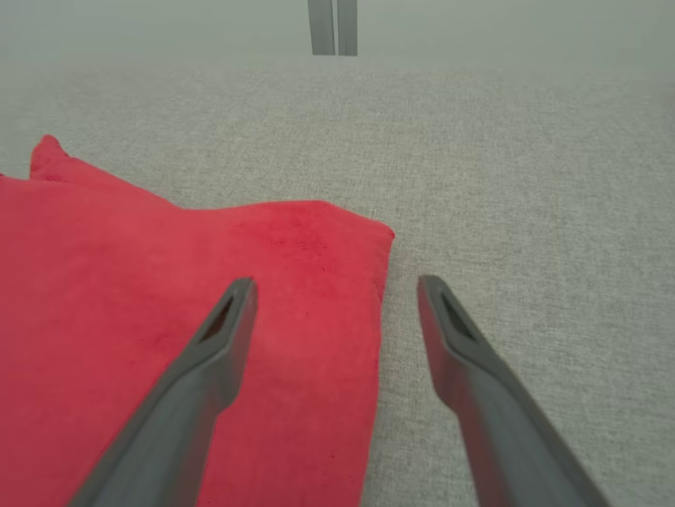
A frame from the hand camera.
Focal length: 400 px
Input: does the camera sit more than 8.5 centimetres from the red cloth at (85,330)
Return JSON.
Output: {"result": true}
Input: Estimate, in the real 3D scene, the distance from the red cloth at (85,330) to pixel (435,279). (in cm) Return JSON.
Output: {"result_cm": 11.1}
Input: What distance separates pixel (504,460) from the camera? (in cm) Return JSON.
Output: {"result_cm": 6.5}
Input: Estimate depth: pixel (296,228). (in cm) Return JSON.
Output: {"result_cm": 16.2}
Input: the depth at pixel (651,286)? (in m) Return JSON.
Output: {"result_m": 0.180}
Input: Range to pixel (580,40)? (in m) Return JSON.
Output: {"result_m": 0.594}
